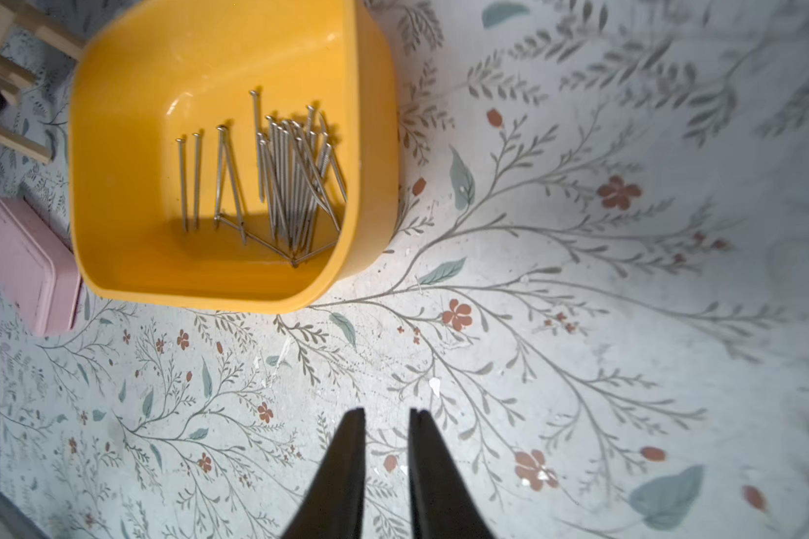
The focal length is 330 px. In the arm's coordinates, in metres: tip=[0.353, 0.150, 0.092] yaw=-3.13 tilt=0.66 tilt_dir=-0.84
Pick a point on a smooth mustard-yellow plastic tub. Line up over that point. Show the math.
Smooth mustard-yellow plastic tub: at (262, 20)
Going straight down, the gripper lands at: (470, 344)
Error right in the picture ~ -0.120 m
Error up in the picture ~ 0.177 m
Picture right, in the arm's axes = (cos(yaw), sin(yaw)) = (cos(-3.13), sin(-3.13)) = (-1.000, -0.012)
Picture up, in the arm's axes = (-sin(yaw), cos(yaw)) = (0.012, -1.000)
Move = error right * picture right + error up * picture up = -0.120 * (-1.000, -0.012) + 0.177 * (0.012, -1.000) = (0.122, -0.176) m
Target = tip + move = (0.353, 0.150) + (0.122, -0.176) = (0.475, -0.026) m
Length of the move = sqrt(0.122**2 + (-0.176)**2) = 0.214 m
Lined up already (within 0.02 m)? 0.214 >= 0.02, so no
